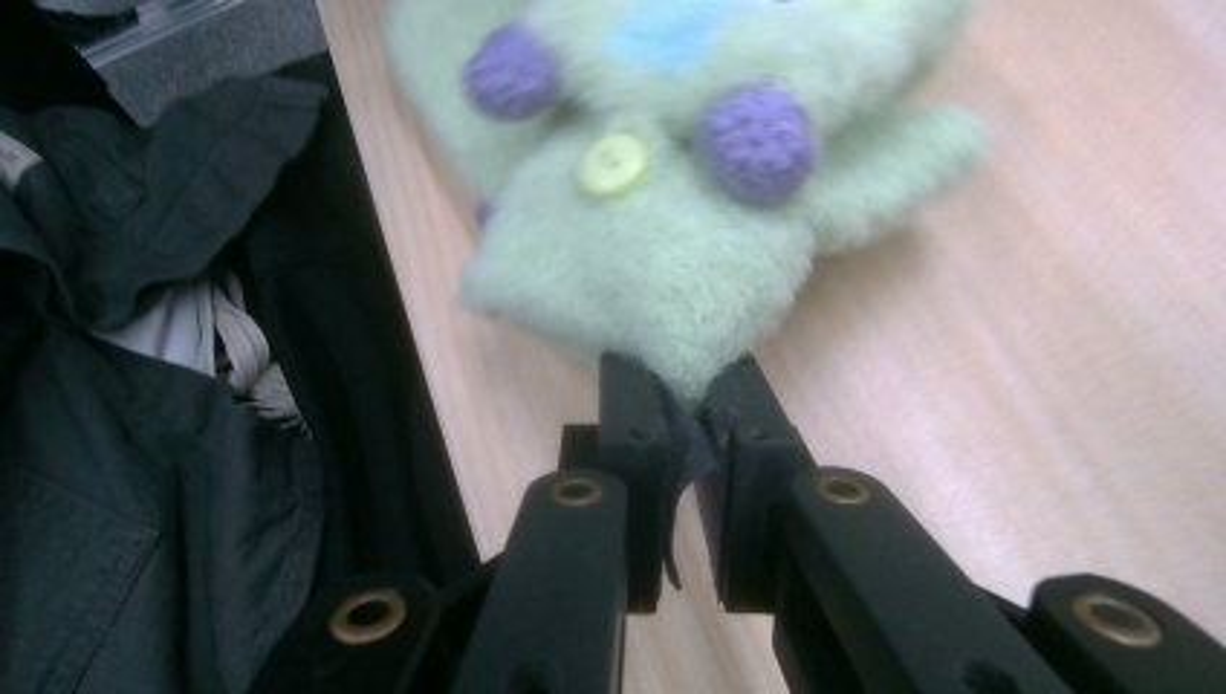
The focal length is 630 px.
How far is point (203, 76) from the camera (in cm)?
107.4
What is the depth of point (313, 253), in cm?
25.7
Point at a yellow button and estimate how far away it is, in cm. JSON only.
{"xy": [614, 160], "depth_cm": 9.0}
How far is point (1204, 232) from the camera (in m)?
0.13
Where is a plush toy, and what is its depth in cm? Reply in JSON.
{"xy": [686, 146], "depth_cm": 9.1}
